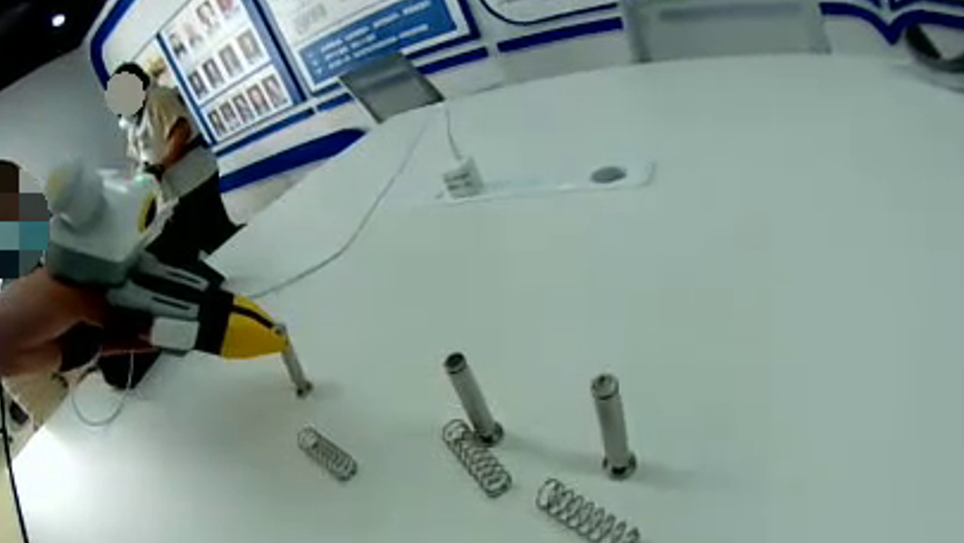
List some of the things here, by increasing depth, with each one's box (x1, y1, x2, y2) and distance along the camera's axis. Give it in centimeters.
metal pin: [590, 374, 638, 479], 21.6 cm
metal pin: [443, 352, 505, 445], 24.6 cm
metal spring: [440, 419, 512, 498], 25.4 cm
metal spring: [298, 426, 357, 481], 29.2 cm
white power adapter: [443, 157, 483, 198], 53.7 cm
grey chair: [340, 52, 443, 121], 190.3 cm

